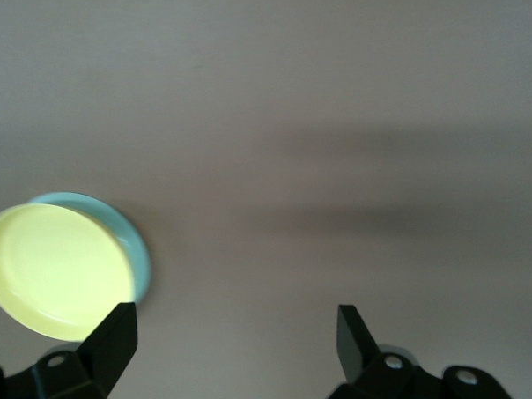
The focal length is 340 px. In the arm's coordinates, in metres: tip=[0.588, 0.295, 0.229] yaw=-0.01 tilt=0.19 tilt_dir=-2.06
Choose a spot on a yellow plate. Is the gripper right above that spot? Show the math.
Yellow plate: at (55, 271)
Where the gripper would land: (269, 184)
Gap right in the picture ~ -0.268 m
Gap up in the picture ~ -0.111 m
Picture right, in the arm's axes = (cos(yaw), sin(yaw)) = (cos(-0.01), sin(-0.01)) = (1.000, -0.010)
Picture up, in the arm's axes = (-sin(yaw), cos(yaw)) = (0.010, 1.000)
Move = gap right * picture right + gap up * picture up = -0.268 * (1.000, -0.010) + (-0.111) * (0.010, 1.000) = (-0.269, -0.108) m
Target = tip + move = (0.588, 0.295) + (-0.269, -0.108) = (0.319, 0.187) m
Length of the move = sqrt((-0.269)**2 + (-0.108)**2) = 0.290 m
Lined up (within 0.02 m)? 0.290 >= 0.02, so no
